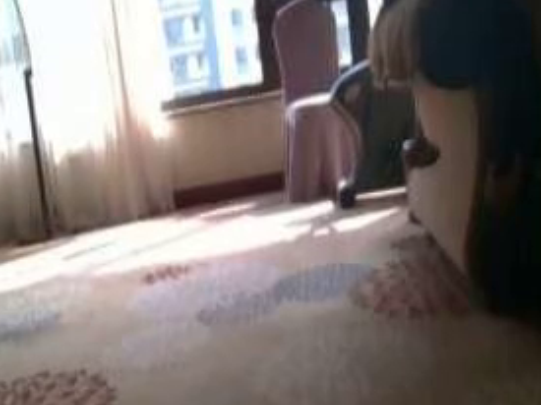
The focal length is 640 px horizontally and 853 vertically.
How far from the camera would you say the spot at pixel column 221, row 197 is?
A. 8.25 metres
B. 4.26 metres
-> B
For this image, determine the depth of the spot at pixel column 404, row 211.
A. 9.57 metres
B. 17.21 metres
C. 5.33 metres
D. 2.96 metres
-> D
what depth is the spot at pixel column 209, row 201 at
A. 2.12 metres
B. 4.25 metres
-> B
